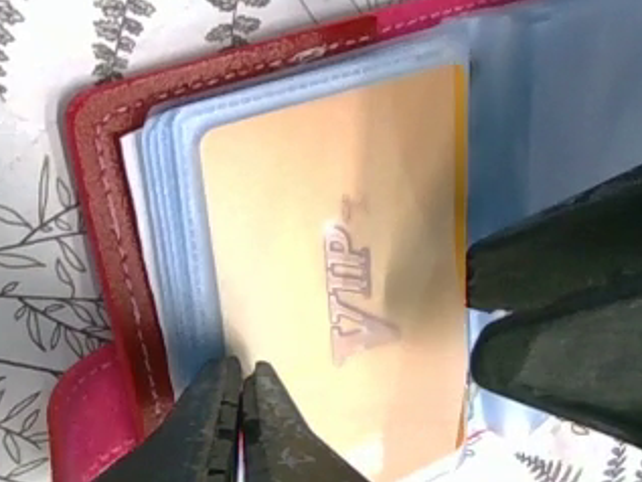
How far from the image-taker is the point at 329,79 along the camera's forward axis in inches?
5.69

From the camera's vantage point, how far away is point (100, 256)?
132mm

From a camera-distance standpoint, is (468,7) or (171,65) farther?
(468,7)

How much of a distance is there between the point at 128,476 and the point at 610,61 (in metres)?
0.140

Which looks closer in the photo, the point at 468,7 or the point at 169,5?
the point at 169,5

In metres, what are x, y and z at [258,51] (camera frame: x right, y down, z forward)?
(-0.010, -0.030, 0.139)

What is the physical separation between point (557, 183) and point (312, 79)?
7.0 cm

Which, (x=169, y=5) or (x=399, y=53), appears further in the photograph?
(x=399, y=53)

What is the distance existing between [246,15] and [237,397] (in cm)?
6.1

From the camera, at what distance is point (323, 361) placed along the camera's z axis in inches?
6.28

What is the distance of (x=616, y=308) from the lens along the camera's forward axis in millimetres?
140

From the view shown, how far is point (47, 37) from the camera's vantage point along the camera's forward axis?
0.121 m

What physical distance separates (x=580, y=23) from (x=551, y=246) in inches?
1.77

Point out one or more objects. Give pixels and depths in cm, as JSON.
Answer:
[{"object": "orange-yellow credit card", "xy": [337, 242], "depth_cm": 15.4}]

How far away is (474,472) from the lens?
0.219 meters

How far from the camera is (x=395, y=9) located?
0.157 meters

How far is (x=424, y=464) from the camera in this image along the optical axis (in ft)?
0.613

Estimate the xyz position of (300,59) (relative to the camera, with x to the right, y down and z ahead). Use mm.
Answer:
(-4, -30, 145)
